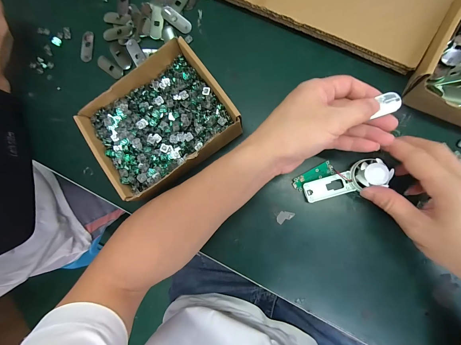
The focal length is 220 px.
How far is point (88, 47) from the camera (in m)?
0.340
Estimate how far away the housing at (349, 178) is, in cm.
26.1
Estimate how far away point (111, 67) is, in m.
0.334
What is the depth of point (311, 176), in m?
0.271
